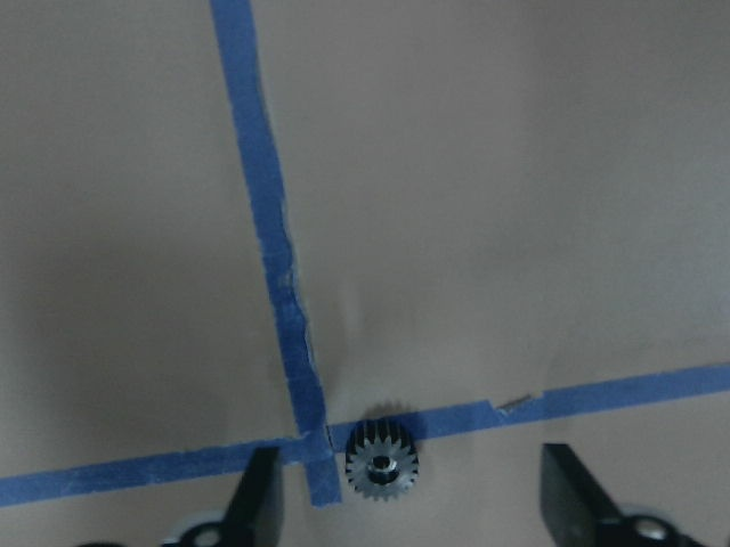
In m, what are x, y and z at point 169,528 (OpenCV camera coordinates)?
(-0.064, 0.081, 0.170)

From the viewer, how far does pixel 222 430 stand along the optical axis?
0.162 metres

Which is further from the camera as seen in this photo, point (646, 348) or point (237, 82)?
point (646, 348)

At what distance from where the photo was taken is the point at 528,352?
0.159 m

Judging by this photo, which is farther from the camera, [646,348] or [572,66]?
[646,348]

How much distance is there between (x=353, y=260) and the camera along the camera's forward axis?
5.93 inches

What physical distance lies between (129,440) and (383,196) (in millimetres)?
107

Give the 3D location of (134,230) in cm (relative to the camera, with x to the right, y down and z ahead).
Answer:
(-6.5, -1.2, 14.6)

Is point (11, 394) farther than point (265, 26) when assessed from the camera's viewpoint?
Yes

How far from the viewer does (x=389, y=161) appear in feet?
0.473

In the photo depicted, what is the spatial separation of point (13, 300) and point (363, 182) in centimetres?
10.5

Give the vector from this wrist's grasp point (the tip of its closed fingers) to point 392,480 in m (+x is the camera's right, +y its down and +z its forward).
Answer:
(-0.005, 0.005, 0.000)

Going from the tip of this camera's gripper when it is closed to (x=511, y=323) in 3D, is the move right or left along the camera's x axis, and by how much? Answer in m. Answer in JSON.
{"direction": "right", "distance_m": 0.030}

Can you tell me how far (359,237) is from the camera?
14.9 cm

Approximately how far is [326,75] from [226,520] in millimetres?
110

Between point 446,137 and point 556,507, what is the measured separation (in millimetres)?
102

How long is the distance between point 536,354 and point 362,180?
74 mm

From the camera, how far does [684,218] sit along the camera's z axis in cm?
15.1

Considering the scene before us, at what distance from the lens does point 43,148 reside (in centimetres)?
14.0

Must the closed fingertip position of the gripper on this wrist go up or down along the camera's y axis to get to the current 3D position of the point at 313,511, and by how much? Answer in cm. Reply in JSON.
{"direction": "down", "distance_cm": 1.8}

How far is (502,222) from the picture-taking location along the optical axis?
15.0 cm

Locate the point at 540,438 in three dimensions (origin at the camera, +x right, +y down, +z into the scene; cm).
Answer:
(5.4, 5.1, 16.7)

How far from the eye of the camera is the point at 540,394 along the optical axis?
16.3cm

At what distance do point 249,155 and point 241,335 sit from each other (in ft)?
0.170

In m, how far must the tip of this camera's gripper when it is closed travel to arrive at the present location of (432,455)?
0.010
